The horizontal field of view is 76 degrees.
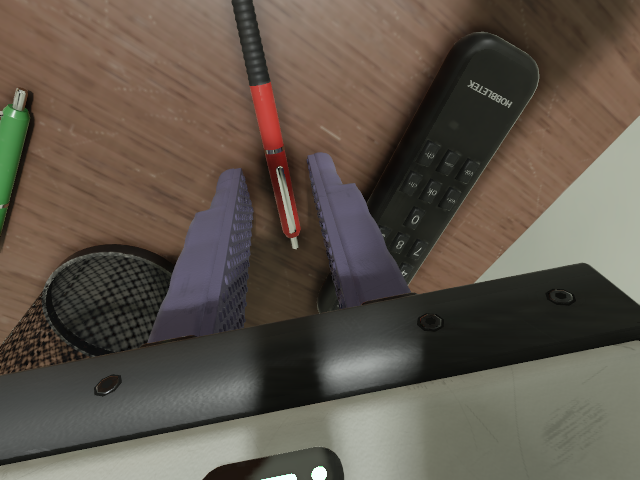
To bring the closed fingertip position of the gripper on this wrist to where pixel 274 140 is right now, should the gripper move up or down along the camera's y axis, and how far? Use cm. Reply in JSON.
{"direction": "up", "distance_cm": 1.9}

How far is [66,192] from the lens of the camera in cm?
20.6

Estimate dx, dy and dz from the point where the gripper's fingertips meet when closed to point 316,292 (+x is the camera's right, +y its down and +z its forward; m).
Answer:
(0.018, 0.061, 0.051)

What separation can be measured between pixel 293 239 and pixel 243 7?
0.372ft

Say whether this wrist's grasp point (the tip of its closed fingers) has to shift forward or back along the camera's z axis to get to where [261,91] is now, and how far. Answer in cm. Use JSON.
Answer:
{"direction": "back", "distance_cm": 2.2}

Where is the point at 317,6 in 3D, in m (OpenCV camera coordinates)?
(-0.001, -0.102, 0.178)

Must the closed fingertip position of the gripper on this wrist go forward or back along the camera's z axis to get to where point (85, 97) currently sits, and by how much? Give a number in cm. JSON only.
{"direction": "back", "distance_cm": 2.0}

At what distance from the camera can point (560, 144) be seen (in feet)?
0.74

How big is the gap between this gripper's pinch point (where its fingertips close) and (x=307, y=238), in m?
0.04

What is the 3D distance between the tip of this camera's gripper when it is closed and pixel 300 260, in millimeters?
56

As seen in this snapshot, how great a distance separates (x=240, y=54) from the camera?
184 millimetres

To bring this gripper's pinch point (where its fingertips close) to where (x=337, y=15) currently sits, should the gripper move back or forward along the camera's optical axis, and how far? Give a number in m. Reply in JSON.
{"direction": "back", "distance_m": 0.025}

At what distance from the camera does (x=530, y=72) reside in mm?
186

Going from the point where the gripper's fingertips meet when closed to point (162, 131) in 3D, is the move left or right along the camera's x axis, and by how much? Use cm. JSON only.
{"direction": "left", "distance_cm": 5.5}

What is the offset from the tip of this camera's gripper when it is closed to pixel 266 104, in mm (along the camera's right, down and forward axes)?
(-4, -34, -19)

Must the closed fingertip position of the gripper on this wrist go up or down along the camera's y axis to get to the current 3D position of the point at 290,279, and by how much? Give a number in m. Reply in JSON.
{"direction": "down", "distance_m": 0.052}

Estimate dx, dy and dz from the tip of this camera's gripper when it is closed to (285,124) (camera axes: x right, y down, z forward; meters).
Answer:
(0.003, -0.029, -0.003)

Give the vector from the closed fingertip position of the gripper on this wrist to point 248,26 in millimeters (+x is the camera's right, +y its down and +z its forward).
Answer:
(-9, -61, -35)
